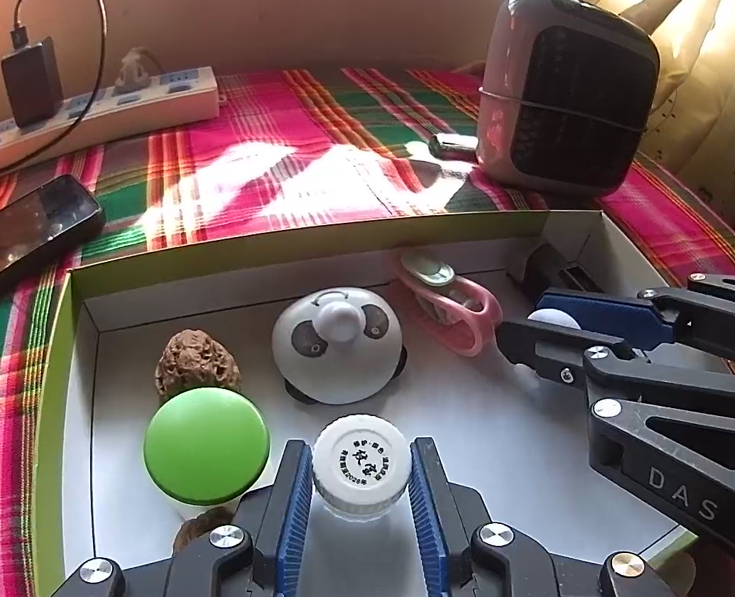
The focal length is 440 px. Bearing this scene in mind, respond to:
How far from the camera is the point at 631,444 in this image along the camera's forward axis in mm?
82

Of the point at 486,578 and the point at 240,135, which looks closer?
the point at 486,578

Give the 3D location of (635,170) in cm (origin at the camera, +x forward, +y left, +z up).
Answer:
(36.0, -26.3, 13.2)

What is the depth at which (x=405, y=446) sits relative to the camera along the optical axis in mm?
113

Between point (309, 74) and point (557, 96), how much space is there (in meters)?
0.27

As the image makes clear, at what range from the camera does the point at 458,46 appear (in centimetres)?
47.2

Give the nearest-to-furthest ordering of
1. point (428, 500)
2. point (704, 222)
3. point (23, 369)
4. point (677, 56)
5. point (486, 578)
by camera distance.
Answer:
point (486, 578)
point (428, 500)
point (23, 369)
point (704, 222)
point (677, 56)

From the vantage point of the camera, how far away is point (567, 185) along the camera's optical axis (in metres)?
0.26

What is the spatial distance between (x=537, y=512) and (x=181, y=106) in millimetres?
335

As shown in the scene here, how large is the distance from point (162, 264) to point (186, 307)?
0.89 inches

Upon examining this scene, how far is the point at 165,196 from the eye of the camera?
0.22 m

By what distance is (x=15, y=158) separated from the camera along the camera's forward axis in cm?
24.6

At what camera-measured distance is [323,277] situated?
175 millimetres

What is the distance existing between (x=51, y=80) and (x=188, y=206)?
20.1cm

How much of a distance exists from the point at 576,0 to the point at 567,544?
0.28m

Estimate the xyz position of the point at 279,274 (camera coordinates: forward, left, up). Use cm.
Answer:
(16.6, 3.4, 1.0)

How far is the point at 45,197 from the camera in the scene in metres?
0.20

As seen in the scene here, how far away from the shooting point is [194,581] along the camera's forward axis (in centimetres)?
6.0

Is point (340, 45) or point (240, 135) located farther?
point (340, 45)

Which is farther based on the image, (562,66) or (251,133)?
(251,133)

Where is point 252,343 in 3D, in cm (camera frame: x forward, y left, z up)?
(16.0, 4.3, -1.6)

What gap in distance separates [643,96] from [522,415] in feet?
0.72

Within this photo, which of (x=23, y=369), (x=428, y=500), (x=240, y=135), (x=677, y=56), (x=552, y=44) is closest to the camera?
(x=428, y=500)
